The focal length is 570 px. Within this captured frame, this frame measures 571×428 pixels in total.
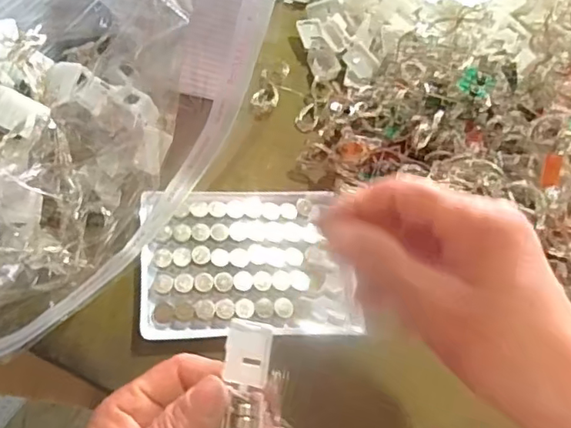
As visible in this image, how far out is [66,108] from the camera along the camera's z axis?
0.31 meters

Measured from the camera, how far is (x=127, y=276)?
0.34 metres

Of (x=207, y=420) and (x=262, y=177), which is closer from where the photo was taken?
(x=207, y=420)

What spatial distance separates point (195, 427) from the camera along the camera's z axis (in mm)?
247

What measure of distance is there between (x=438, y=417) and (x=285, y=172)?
172 mm

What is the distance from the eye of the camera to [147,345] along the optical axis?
32.2cm

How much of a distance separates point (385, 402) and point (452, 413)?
0.04 metres

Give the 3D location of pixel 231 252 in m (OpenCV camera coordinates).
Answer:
(-0.034, 0.023, 0.350)

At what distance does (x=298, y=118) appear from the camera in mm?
418

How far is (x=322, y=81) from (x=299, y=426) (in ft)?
0.80

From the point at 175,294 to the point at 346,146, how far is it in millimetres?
147

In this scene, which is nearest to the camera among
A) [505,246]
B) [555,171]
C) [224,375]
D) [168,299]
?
[505,246]

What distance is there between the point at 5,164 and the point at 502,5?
41.2 cm

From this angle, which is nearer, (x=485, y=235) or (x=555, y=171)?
(x=485, y=235)

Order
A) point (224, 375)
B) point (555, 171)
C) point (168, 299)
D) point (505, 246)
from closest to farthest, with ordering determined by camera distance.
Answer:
point (505, 246)
point (224, 375)
point (168, 299)
point (555, 171)

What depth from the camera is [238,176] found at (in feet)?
1.26

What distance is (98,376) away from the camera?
315mm

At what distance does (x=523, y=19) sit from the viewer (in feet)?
1.58

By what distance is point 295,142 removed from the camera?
409 millimetres

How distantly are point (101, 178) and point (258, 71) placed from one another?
16.7 centimetres

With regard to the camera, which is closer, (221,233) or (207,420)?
(207,420)

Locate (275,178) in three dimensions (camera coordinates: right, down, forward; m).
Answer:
(-0.008, -0.025, 0.392)

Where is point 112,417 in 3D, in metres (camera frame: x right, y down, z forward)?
(-0.081, 0.094, 0.266)
